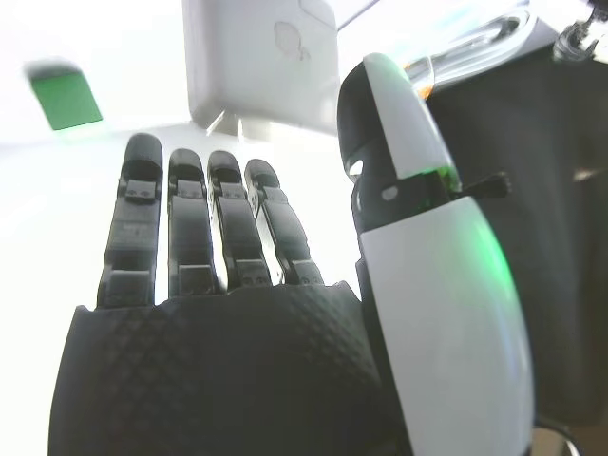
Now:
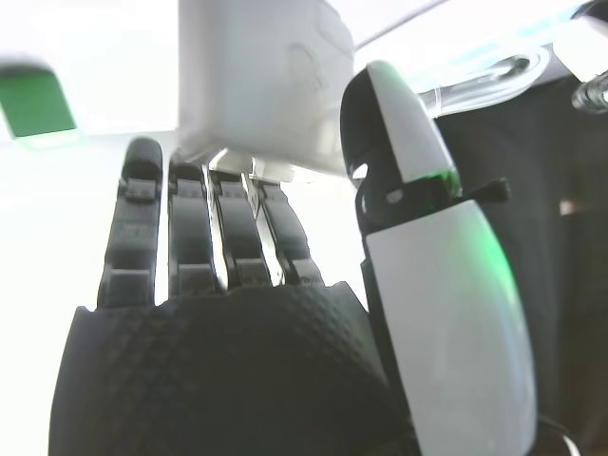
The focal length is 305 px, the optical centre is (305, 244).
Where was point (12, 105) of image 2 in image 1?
[50, 103]
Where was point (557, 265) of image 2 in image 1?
[573, 232]
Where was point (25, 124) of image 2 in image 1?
[60, 119]
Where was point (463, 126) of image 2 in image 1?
[468, 100]
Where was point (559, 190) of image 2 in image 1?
[571, 158]
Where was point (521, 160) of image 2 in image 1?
[529, 128]
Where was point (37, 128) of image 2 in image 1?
[71, 121]
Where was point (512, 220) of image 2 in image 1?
[525, 191]
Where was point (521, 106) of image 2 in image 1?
[526, 74]
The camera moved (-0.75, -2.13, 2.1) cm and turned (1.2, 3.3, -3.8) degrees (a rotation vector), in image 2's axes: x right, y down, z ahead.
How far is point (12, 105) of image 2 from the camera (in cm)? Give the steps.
Same point in image 1: (50, 103)
Lens distortion: too large to triangulate
Depth ≈ 14.6 cm
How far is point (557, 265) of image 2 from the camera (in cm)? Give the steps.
Same point in image 1: (573, 232)
Lens distortion: too large to triangulate
Depth ≈ 66.6 cm
